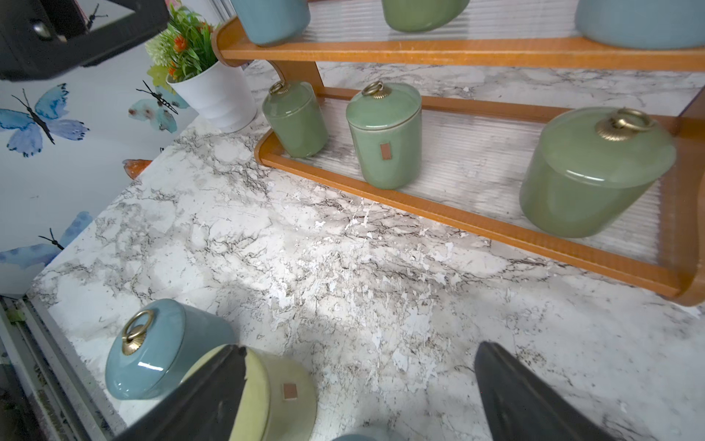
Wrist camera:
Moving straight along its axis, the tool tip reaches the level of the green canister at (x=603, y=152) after 11.1 cm.
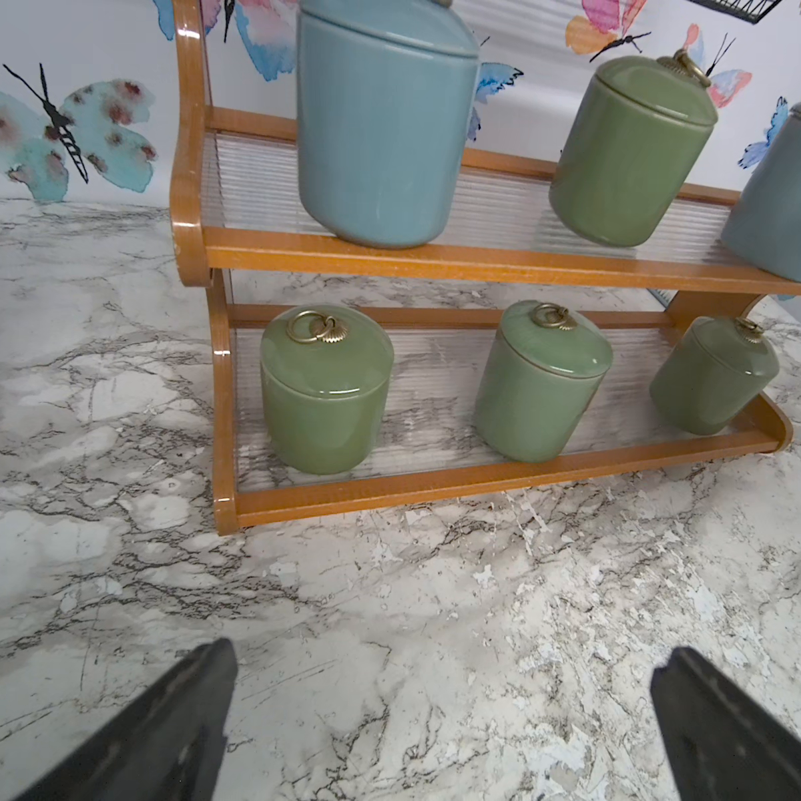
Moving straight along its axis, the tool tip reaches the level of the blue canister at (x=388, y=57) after 13.4 cm.
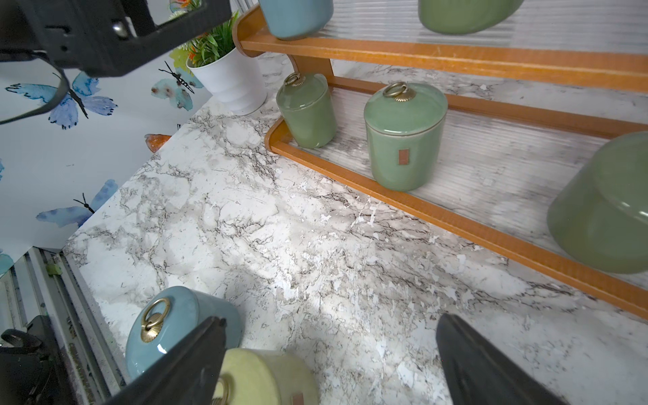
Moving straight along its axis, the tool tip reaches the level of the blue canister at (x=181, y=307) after 8.1 cm.
